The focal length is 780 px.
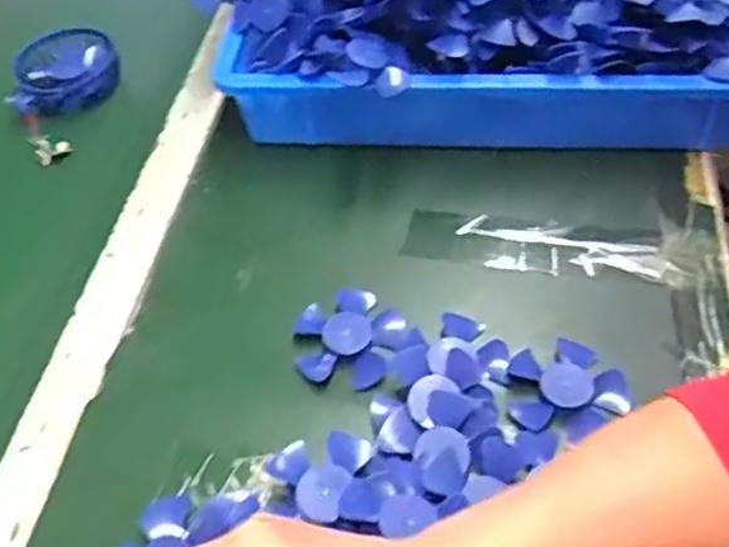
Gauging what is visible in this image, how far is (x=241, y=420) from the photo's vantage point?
19.26 inches

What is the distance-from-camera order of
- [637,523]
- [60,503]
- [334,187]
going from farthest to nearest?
1. [334,187]
2. [60,503]
3. [637,523]

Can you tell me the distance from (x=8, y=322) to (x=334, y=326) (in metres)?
0.249

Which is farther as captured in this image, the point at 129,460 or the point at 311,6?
the point at 311,6

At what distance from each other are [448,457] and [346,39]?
293 millimetres

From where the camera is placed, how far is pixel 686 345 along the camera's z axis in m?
0.496

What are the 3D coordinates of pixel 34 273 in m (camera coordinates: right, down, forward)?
(-0.249, -0.001, 0.593)

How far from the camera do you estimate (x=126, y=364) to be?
0.514 meters

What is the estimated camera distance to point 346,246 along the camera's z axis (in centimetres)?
56.0

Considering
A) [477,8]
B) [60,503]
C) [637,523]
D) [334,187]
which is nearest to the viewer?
[637,523]

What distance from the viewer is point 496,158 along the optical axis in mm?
601

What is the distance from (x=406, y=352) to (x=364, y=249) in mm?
94

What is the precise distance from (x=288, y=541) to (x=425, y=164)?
35.8cm

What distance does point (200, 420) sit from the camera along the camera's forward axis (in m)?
0.489

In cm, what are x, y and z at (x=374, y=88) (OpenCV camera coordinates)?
(0.7, -13.1, 53.8)

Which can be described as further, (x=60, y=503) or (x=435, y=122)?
(x=435, y=122)

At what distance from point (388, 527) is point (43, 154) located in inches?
16.43

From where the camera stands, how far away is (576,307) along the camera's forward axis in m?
0.523

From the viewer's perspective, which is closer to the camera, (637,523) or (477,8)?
(637,523)

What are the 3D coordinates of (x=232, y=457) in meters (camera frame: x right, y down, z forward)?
(-0.078, 0.107, 0.474)

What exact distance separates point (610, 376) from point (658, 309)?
0.066m

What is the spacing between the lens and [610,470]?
32.9cm

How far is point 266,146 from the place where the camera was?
2.041 ft
